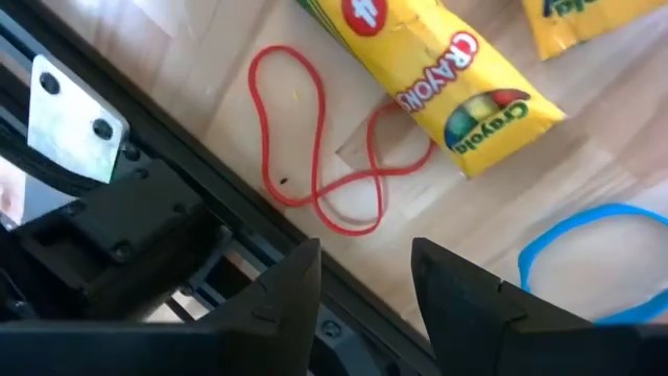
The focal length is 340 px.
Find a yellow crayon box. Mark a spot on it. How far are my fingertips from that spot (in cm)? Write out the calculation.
Where the fingertips would meet: pixel (368, 250), depth ≈ 11.0 cm
Yellow crayon box: pixel (458, 89), depth ≈ 9.5 cm
Ahead = object depth - fingertip depth = 9.5 - 11.0 = -1.5 cm
Right of the fingertips ≈ 2.4 cm
Down from the fingertips ≈ -4.8 cm
Total distance = sqrt(ahead^2 + right^2 + down^2) = sqrt((-1.5)^2 + 2.4^2 + (-4.8)^2) = 5.6 cm
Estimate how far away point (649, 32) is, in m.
0.094
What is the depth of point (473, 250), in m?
0.141
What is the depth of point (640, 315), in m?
0.126
